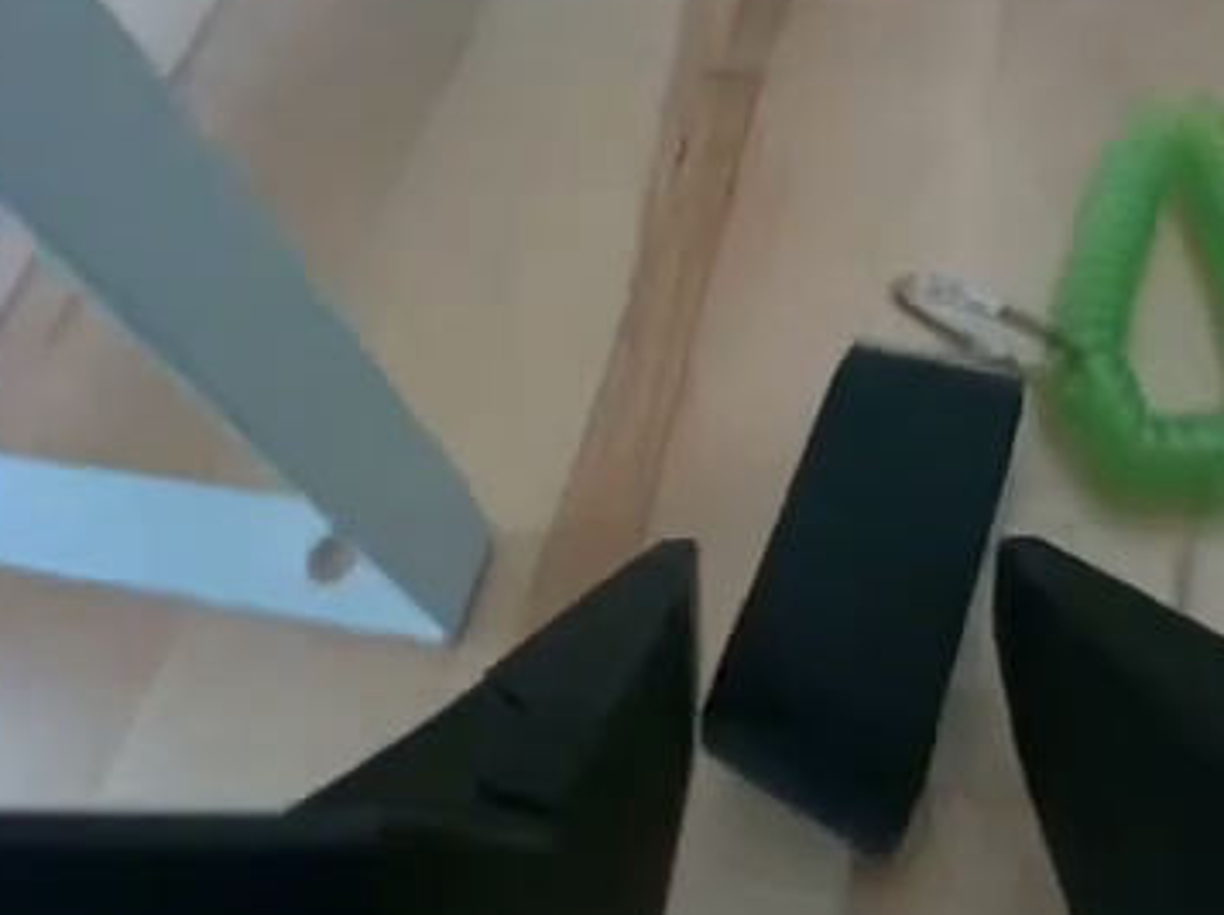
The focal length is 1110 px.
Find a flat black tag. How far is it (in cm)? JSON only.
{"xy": [876, 512], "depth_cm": 11.3}
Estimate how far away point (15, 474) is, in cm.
15.5
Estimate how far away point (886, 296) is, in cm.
15.2
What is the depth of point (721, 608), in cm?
13.1
